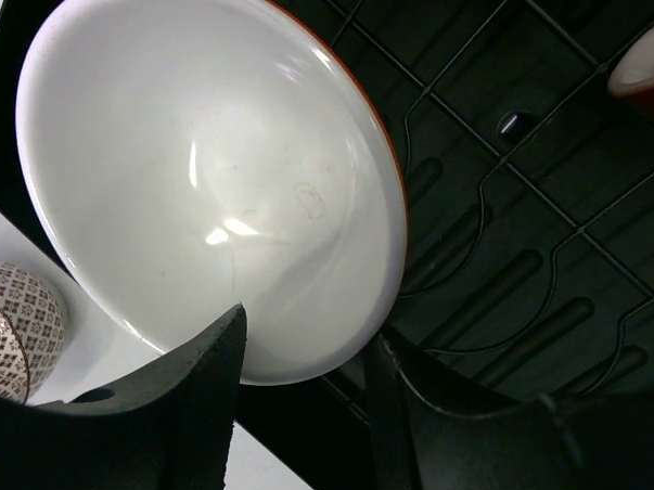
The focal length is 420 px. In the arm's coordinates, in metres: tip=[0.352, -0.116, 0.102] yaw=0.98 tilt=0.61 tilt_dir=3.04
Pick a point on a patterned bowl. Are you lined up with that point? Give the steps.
Patterned bowl: pixel (18, 317)
Where the gripper would land if it went straight down: (300, 333)
Error right in the image ≈ -0.203 m
Error up in the image ≈ -0.044 m, after correcting for the viewing angle (in raw pixels, the point is above the landing spot)
Image right, in the arm's axes = (cos(yaw), sin(yaw)) = (cos(0.98), sin(0.98)) = (0.557, 0.830)
Image up, in the arm's axes = (-sin(yaw), cos(yaw)) = (-0.830, 0.557)
Move = error right * image right + error up * image up = -0.203 * (0.557, 0.830) + (-0.044) * (-0.830, 0.557) = (-0.077, -0.193) m
New position = tip + move = (0.352, -0.116) + (-0.077, -0.193) = (0.275, -0.309) m
Distance to move = sqrt((-0.077)^2 + (-0.193)^2) = 0.208 m
Lined up (within 0.02 m)? 0.208 >= 0.02, so no
